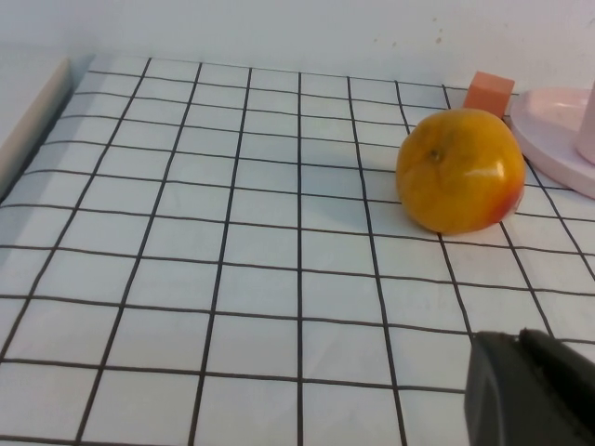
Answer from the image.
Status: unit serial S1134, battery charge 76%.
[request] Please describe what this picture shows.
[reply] The picture shows a rounded yellow-orange object on a white surface with a grid of dark lines, with an orange-brown block and part of a pink item behind it and a dark gripper part in the lower right corner.
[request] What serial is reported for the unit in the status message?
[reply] The reported unit serial is S1134.
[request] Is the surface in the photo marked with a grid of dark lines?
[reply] Yes, dark lines form a grid across the surface.
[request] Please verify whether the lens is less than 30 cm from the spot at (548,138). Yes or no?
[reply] No
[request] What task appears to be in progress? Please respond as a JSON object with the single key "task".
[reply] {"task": "possibly approaching or picking up a rounded yellow-orange object on a table"}
